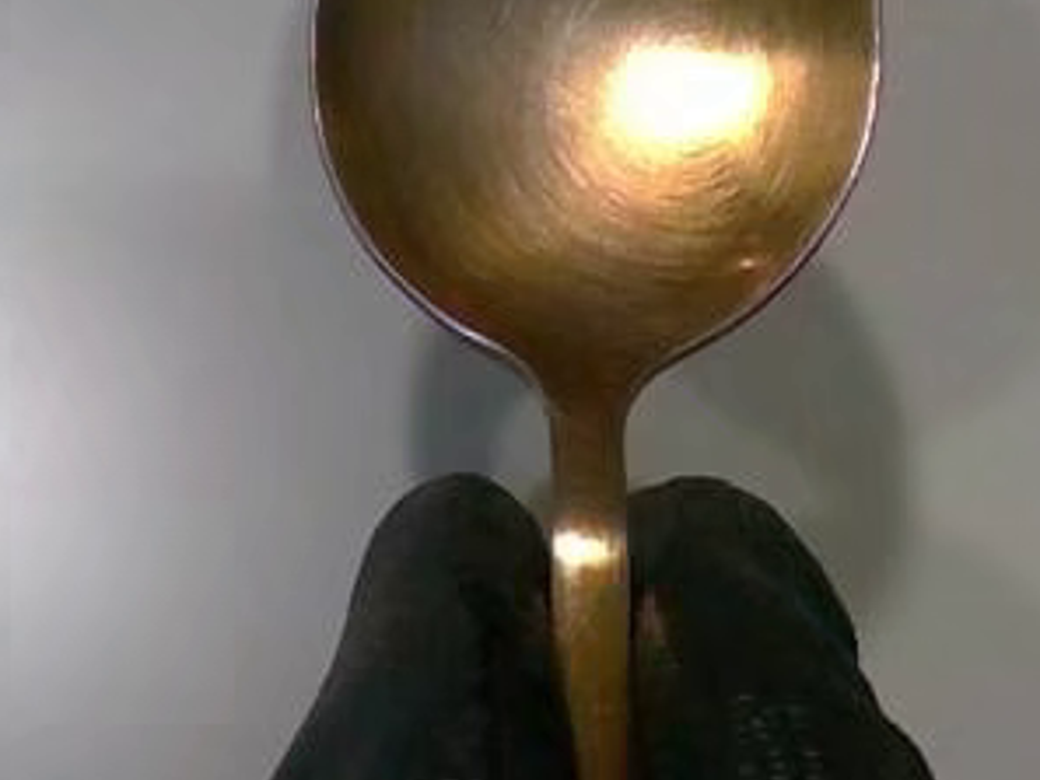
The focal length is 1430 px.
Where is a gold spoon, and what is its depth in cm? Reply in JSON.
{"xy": [593, 43], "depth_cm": 11.0}
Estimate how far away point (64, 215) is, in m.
0.144
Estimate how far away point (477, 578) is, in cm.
8.4
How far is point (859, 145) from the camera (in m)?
0.111
